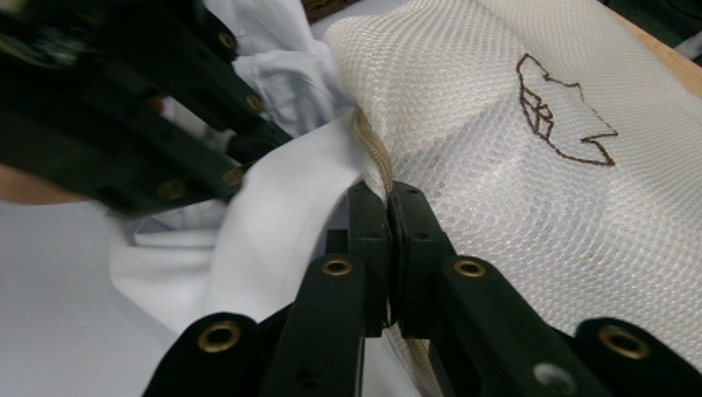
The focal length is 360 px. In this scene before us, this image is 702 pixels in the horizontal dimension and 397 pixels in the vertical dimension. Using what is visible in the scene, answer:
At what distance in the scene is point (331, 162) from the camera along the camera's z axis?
0.135 m

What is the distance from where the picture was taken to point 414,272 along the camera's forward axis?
0.081 meters

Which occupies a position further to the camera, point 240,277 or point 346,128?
point 346,128

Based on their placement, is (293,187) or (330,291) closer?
(330,291)

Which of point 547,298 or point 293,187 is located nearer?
point 293,187

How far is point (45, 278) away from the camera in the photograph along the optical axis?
20.2 centimetres

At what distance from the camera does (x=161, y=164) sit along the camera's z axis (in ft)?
0.352

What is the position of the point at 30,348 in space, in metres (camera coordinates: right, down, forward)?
(-0.167, 0.079, 0.188)

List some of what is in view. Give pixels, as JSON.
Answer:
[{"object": "brown embroidered emblem", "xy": [562, 106]}]

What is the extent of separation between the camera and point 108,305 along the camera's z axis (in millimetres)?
197

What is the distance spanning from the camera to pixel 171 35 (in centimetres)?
11.4

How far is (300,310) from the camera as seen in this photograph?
6.1 centimetres

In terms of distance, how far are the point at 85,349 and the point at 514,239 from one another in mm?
223

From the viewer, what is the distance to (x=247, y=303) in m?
0.130

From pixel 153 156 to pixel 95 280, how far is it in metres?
0.144

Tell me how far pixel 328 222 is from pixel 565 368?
0.260ft

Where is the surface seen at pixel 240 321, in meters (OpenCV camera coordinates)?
(-0.019, 0.021, 0.062)

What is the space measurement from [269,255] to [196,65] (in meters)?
0.069
